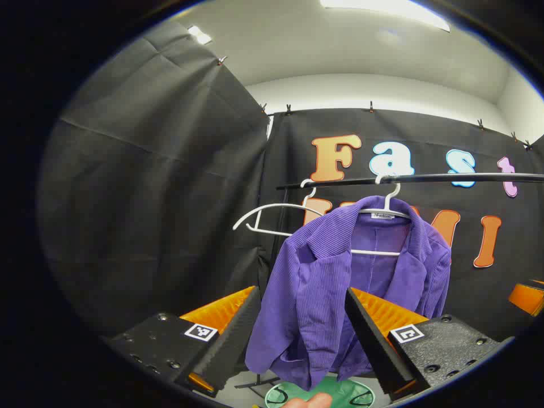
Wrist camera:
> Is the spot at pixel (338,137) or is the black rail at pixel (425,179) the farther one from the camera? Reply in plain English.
The spot at pixel (338,137) is further.
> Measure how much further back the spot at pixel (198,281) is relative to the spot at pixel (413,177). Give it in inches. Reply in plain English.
Around 15.2 in deeper.
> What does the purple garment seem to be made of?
Corduroy fabric
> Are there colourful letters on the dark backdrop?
Yes, there are.
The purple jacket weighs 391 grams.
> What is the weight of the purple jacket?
391 grams
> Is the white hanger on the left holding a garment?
No, it's empty.
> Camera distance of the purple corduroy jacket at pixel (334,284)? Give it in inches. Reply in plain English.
That's 11.1 in.
